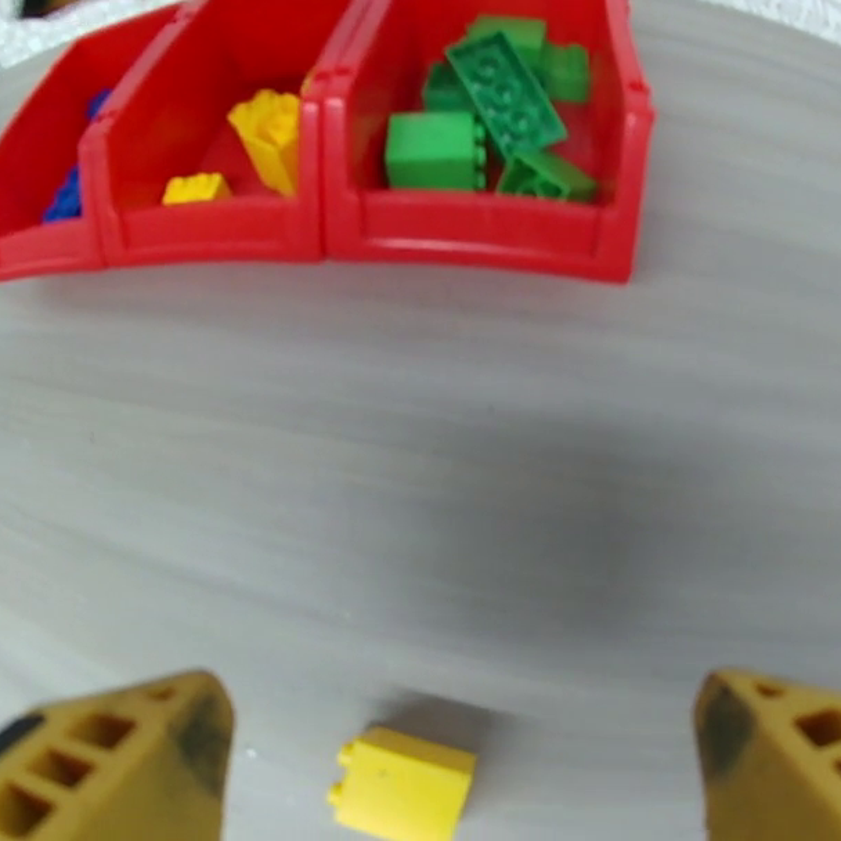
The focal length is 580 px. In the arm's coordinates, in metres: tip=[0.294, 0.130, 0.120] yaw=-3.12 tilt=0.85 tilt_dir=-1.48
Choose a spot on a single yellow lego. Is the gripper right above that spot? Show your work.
Single yellow lego: at (405, 784)
Spot straight below the gripper: (503, 675)
Error right in the picture ≈ -0.030 m
Error up in the picture ≈ -0.035 m
Picture right, in the arm's axes = (cos(yaw), sin(yaw)) = (cos(-3.12), sin(-3.12)) = (-1.000, -0.022)
Picture up, in the arm's axes = (-sin(yaw), cos(yaw)) = (0.022, -1.000)
Move = error right × picture right + error up × picture up = -0.030 × (-1.000, -0.022) + (-0.035) × (0.022, -1.000) = (0.029, 0.036) m
Goal = tip + move = (0.294, 0.130) + (0.029, 0.036) = (0.323, 0.166) m
Distance to move = √(0.029² + 0.036²) = 0.046 m
Lined up (within 0.02 m)? 0.046 ≥ 0.02, so no
